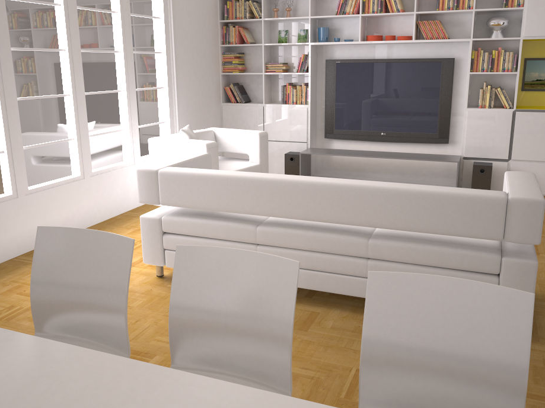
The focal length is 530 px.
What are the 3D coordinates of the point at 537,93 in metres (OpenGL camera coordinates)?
(3.19, 1.33, -6.29)

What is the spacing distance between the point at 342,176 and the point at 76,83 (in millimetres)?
3814

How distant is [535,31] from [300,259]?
437cm

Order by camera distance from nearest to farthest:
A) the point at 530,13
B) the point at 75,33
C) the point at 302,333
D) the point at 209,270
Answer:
the point at 209,270 < the point at 302,333 < the point at 75,33 < the point at 530,13

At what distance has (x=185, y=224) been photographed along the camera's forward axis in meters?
3.70

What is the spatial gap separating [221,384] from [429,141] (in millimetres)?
5976

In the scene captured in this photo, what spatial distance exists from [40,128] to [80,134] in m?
0.46

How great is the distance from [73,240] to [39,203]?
2807 mm

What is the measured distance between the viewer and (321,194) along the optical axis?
3.25 m

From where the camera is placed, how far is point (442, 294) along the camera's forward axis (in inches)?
63.1

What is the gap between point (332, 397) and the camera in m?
2.55

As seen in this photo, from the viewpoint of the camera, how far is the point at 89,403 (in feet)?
4.45

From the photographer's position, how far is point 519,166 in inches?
248

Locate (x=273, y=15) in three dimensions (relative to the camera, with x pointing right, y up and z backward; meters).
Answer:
(0.02, 2.63, -7.27)

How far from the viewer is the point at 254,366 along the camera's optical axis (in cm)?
184

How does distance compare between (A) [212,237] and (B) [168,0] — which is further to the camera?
(B) [168,0]

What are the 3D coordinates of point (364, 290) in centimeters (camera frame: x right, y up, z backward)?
(58, -54, -331)

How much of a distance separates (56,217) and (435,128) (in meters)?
4.64

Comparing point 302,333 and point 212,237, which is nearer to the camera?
point 302,333

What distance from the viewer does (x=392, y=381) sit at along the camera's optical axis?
1.64 m

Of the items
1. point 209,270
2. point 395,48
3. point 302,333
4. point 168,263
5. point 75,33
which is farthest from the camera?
point 395,48

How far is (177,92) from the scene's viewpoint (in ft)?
21.1
